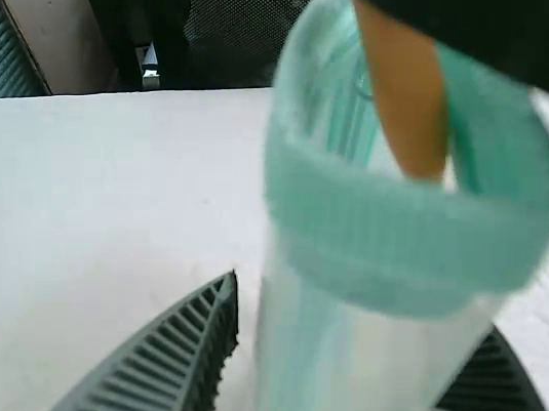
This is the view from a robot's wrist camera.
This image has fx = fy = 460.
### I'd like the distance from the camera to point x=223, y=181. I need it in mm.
Roughly 377 mm from the viewpoint.

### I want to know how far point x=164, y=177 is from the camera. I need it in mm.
Looks like 382 mm.

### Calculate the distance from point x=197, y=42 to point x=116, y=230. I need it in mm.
Straight line: 391 mm.

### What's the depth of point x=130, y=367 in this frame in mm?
About 85 mm from the camera.

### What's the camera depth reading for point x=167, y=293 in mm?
Point x=167, y=293 sits about 296 mm away.

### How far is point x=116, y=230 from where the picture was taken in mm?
The depth is 338 mm.

